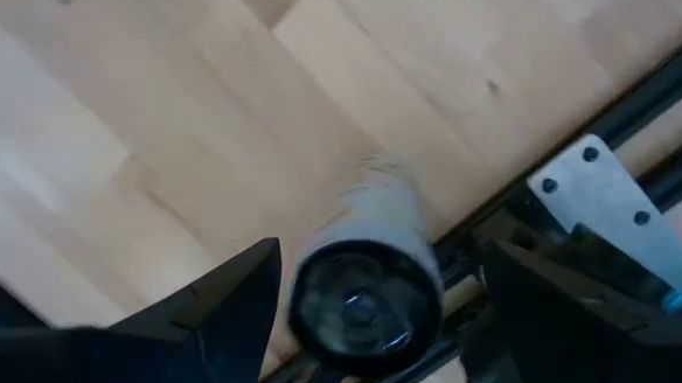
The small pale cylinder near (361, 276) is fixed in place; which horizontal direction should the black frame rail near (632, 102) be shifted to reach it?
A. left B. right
A.
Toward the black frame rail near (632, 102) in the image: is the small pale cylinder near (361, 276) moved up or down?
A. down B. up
B.
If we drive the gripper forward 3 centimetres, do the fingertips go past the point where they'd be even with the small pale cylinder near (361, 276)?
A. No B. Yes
B.
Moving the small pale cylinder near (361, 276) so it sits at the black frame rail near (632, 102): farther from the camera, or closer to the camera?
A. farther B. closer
A.
